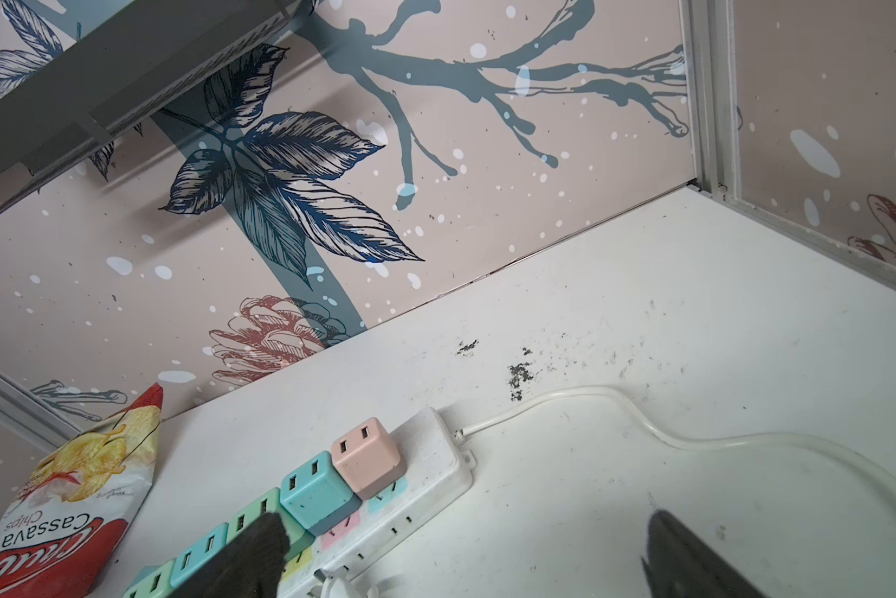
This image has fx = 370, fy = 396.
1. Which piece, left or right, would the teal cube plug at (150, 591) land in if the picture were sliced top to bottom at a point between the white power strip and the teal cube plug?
left
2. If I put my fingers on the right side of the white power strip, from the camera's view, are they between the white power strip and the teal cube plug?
no
